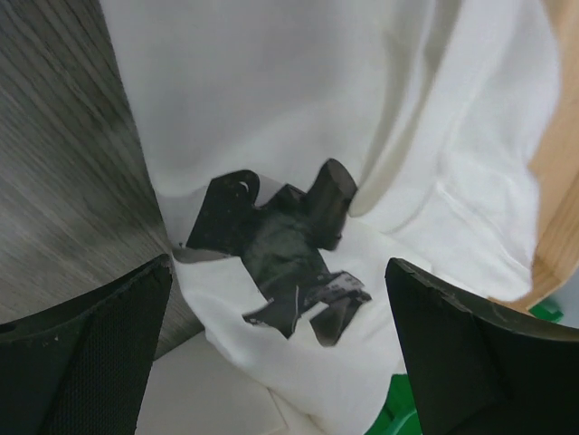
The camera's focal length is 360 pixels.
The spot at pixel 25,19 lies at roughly 4.0 inches from the camera.
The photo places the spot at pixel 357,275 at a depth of 8.2 inches.
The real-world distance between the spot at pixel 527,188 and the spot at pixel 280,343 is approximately 6.9 inches.
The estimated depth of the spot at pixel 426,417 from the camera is 4.3 inches.
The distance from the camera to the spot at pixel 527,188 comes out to 8.0 inches.
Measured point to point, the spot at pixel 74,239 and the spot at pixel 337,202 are 4.8 inches apart.
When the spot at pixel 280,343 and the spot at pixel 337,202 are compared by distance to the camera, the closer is the spot at pixel 337,202.
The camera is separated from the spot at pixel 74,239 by 5.9 inches.
